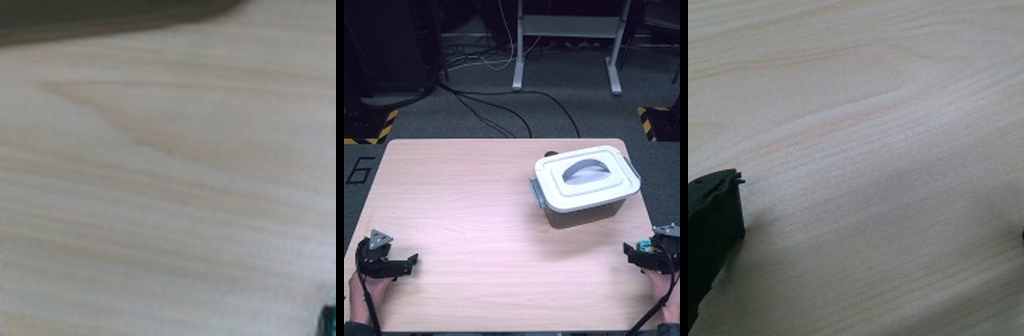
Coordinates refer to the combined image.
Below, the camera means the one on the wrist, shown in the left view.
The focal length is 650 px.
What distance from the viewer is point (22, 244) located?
0.537 ft

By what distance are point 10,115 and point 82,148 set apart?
25 millimetres

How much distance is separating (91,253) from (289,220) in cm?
4.9

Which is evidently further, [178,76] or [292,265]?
[178,76]

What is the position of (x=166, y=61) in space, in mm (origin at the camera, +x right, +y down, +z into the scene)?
(0, -30, 194)

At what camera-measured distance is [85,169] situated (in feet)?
0.574

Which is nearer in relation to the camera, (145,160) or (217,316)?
(217,316)

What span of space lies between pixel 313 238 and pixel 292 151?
0.026 metres

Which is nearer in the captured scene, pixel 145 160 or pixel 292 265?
pixel 292 265

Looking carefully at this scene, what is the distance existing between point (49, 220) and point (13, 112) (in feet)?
0.126

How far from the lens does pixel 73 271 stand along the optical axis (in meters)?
0.158

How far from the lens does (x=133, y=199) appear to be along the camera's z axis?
6.61 inches

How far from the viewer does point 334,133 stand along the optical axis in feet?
0.569

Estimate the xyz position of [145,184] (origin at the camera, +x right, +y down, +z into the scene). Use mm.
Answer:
(-6, 5, 170)

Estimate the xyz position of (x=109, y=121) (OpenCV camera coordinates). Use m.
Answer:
(-0.016, -0.012, 0.183)

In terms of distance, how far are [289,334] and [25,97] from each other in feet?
0.332

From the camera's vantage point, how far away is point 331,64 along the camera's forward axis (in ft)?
0.613

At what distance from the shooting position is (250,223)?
6.31 inches

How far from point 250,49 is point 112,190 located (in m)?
0.060

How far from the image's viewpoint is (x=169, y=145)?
17.6 cm

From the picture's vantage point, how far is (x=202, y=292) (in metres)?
0.151
